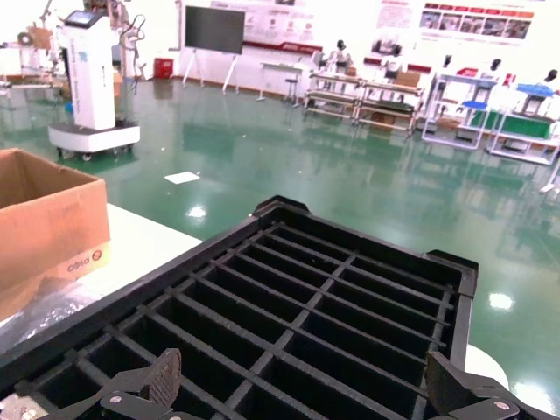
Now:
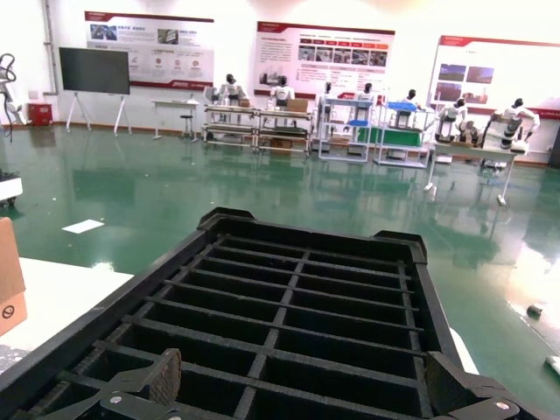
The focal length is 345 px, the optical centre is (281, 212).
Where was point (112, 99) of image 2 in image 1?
[225, 58]
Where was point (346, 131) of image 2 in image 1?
[459, 112]
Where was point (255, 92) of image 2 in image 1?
[365, 60]
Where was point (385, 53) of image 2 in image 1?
[528, 23]
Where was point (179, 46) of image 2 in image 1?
[295, 8]
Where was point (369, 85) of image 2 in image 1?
[498, 61]
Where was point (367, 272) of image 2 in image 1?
[407, 291]
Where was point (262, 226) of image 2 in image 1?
[315, 221]
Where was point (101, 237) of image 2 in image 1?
[196, 189]
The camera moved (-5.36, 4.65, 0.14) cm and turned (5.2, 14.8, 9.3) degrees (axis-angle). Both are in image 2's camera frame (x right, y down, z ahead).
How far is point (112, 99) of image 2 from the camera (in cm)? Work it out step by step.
Match in image 1: (225, 58)
Lens distortion: small
Without the rotation = (225, 58) rotated by (-5.2, -14.8, -9.3) degrees = (108, 101)
Disparity in x = 108 - 112 = -4 px, too small to triangulate
Depth by eye ≈ 645.8 cm
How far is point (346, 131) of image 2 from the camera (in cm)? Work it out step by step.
Match in image 1: (459, 112)
Lens distortion: small
Without the rotation = (459, 112) rotated by (-5.2, -14.8, -9.3) degrees = (341, 134)
Disparity in x = 341 - 346 = -5 px, too small to triangulate
Depth by eye ≈ 608.5 cm
